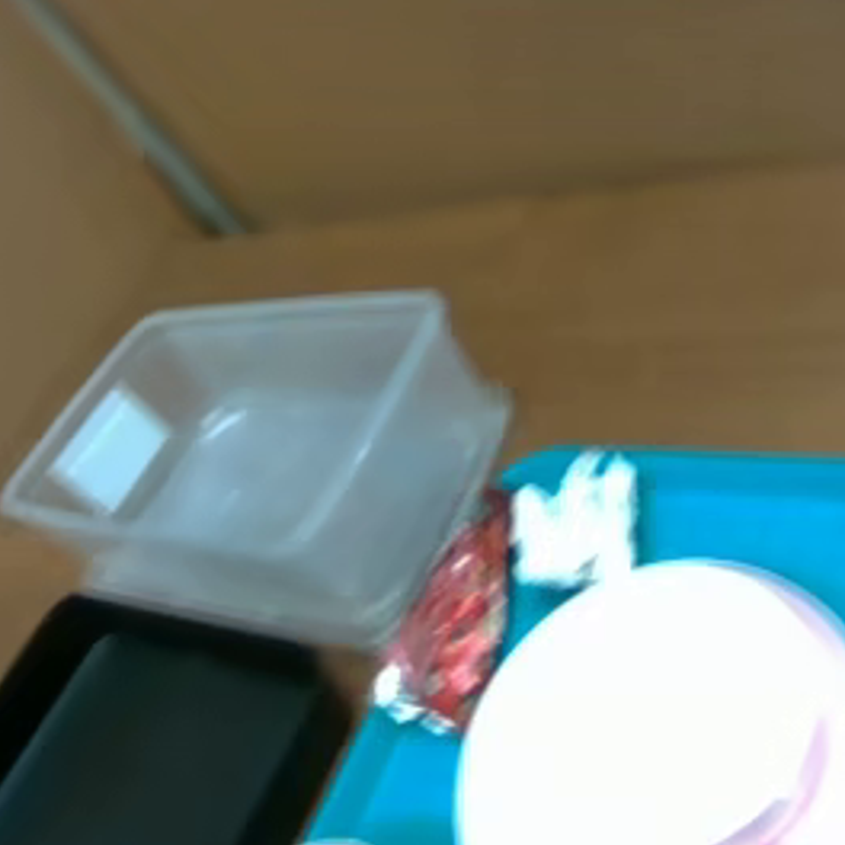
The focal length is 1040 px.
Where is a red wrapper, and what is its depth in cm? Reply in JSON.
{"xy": [446, 641], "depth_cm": 53.0}
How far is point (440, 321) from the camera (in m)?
0.59
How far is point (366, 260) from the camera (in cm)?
91.5
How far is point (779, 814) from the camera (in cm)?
36.9
